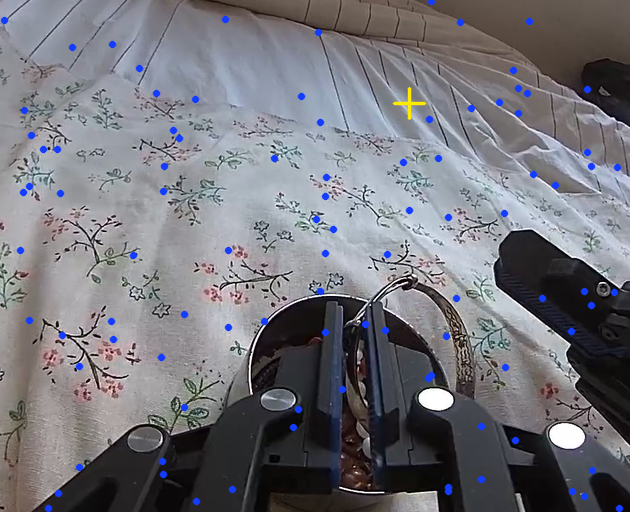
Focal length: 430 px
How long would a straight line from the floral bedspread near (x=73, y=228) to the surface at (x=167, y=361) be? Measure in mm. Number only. 113
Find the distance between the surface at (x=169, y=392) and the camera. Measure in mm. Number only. 189
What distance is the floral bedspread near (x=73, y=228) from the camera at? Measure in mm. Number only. 242
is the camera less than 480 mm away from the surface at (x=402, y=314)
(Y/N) Y.
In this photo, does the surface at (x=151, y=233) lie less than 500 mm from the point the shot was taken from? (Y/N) Y.
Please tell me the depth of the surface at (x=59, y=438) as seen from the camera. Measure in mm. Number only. 147
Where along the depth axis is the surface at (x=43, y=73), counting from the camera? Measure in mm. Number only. 355
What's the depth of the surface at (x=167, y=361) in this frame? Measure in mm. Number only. 200
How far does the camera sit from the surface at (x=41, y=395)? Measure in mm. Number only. 156
